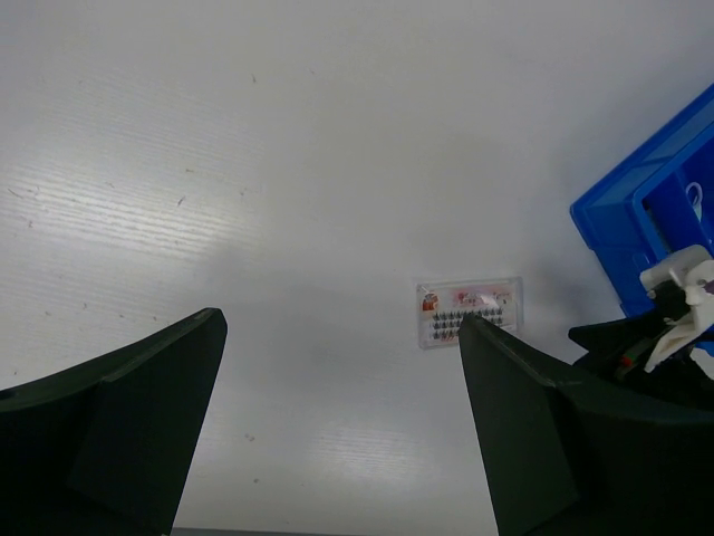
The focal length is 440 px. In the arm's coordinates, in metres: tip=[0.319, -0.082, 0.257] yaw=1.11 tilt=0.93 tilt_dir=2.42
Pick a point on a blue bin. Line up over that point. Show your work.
Blue bin: pixel (640, 214)
Where the gripper would land: (259, 291)
Gap right in the image ≈ 0.339 m
Gap up in the image ≈ 0.072 m
Image right, in the arm's axes = (cos(yaw), sin(yaw)) = (cos(1.11), sin(1.11)) = (0.445, 0.896)
Image up, in the arm's axes = (-sin(yaw), cos(yaw)) = (-0.896, 0.445)
Move = gap right * image right + gap up * image up = 0.339 * (0.445, 0.896) + 0.072 * (-0.896, 0.445) = (0.086, 0.336) m
Target = tip + move = (0.319, -0.082) + (0.086, 0.336) = (0.405, 0.254) m
Length of the move = sqrt(0.086^2 + 0.336^2) = 0.347 m
Already lined up (within 0.02 m)? 0.347 >= 0.02, so no
